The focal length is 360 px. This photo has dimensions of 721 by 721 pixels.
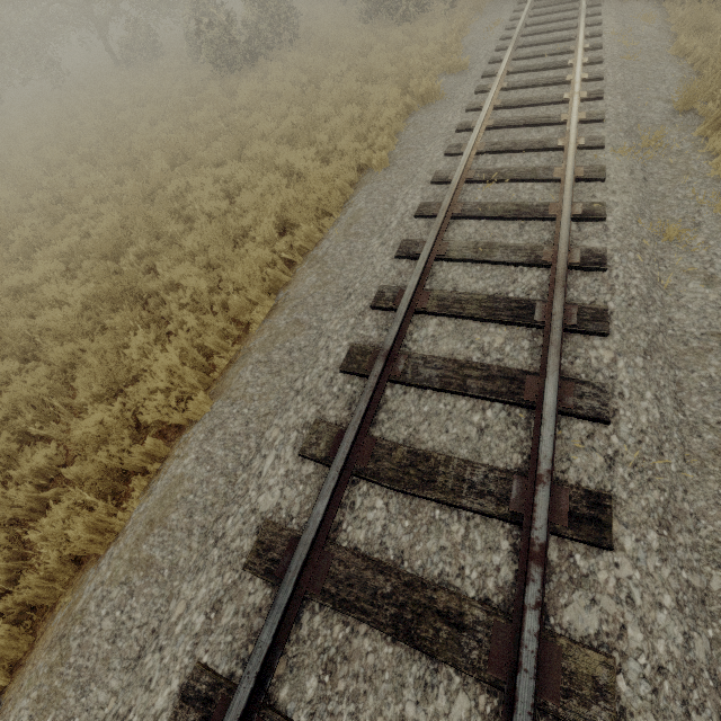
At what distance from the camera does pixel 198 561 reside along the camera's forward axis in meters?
3.08

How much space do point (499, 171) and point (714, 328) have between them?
12.1 ft

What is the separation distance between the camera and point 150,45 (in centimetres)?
2200

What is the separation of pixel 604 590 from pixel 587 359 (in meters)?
1.93

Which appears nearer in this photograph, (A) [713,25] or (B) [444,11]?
(A) [713,25]

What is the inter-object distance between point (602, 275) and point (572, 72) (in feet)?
21.2

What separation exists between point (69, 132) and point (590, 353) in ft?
67.0

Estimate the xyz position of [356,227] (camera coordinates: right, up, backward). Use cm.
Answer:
(-7, 220, -595)

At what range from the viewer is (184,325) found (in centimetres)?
548

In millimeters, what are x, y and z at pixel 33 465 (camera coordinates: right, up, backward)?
(-4057, -1306, -4469)

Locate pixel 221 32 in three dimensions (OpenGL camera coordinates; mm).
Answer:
(-5614, 13251, -14547)

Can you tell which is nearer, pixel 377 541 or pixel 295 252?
pixel 377 541

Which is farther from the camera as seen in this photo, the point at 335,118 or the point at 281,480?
the point at 335,118

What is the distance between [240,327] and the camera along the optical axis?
550cm

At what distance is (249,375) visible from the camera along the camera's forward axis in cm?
438

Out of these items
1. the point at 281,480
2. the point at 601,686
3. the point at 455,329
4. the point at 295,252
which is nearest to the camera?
the point at 601,686

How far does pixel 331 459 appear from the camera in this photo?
324 cm

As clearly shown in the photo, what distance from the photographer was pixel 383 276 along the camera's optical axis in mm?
4781

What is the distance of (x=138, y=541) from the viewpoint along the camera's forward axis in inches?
132

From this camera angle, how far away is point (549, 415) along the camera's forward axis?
2.91 meters

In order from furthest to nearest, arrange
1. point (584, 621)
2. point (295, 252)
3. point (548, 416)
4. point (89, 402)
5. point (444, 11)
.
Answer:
point (444, 11), point (295, 252), point (89, 402), point (548, 416), point (584, 621)

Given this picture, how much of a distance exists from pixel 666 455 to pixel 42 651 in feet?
17.7
